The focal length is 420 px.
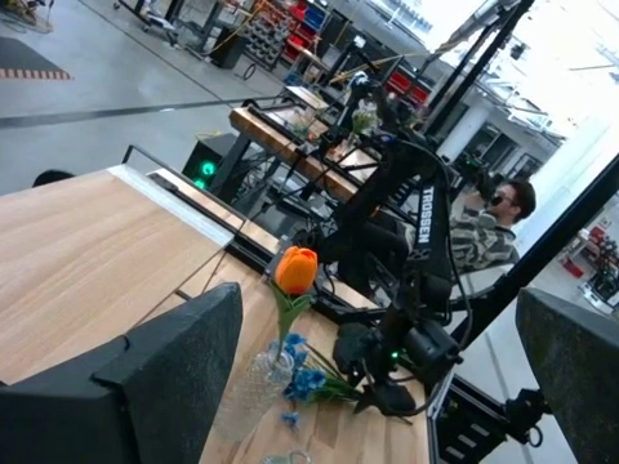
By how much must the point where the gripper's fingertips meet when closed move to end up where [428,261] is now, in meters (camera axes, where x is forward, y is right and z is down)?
(0.513, 0.162, 0.024)

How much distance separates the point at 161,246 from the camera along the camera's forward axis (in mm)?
540

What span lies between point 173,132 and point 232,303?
3741mm

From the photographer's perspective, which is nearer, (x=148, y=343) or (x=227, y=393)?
(x=148, y=343)

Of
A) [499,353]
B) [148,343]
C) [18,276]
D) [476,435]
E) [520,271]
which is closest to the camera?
[148,343]

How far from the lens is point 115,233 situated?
51.1cm

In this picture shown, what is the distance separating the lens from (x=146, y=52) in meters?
4.858

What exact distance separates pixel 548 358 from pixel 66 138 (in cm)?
304.7

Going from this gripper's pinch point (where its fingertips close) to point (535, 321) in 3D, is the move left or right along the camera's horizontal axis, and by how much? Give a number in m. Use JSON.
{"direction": "right", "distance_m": 0.034}

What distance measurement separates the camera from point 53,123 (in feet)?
8.925

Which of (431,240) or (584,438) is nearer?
(584,438)

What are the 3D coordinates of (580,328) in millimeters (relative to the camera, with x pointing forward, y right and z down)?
(78, 54, 19)

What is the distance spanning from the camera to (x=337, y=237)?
814mm

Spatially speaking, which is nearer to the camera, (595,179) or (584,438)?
(584,438)

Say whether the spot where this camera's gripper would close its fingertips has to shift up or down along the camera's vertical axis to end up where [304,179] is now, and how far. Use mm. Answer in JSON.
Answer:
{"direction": "up", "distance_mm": 261}

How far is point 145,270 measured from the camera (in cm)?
48.8

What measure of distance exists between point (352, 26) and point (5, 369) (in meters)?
5.175

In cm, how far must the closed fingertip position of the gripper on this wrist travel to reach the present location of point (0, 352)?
34.3

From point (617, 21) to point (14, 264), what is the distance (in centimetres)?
511.6

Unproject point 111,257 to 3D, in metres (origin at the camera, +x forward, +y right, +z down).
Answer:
(0.478, -0.215, 0.028)

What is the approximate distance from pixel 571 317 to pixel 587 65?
5135mm

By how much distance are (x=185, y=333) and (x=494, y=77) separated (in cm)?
521.0

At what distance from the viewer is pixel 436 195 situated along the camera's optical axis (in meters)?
0.649

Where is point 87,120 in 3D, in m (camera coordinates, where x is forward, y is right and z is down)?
(2.971, -1.496, -0.756)

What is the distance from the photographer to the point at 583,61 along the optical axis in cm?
405.7

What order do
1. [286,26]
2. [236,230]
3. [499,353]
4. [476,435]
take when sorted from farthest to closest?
[286,26] → [499,353] → [476,435] → [236,230]

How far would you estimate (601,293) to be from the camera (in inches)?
170.52
